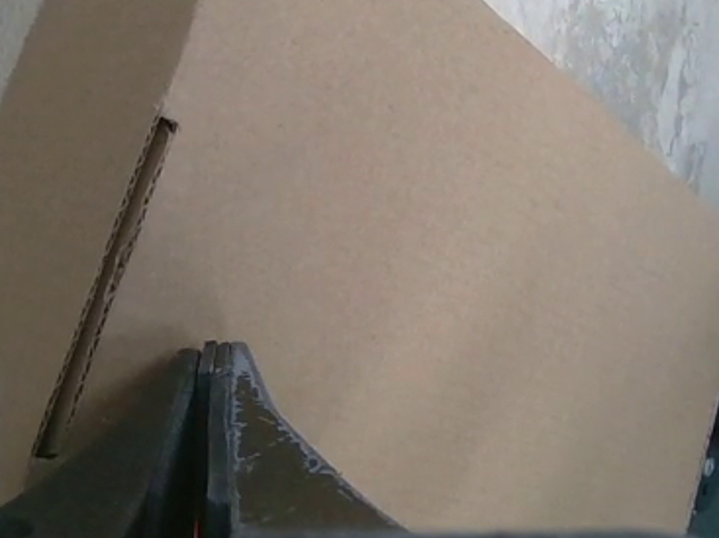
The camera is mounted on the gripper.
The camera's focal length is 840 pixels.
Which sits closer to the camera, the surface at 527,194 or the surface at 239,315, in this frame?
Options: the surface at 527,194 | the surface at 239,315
the surface at 239,315
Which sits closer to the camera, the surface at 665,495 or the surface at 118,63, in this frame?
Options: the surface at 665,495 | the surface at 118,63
the surface at 118,63
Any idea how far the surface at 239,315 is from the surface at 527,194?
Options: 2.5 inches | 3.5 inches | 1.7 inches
3.5 inches
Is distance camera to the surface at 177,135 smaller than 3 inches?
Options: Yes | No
No
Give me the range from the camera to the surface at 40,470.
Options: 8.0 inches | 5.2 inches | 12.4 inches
5.2 inches
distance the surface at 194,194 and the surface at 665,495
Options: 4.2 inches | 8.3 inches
8.3 inches
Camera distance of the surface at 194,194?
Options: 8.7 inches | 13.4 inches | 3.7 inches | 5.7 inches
5.7 inches
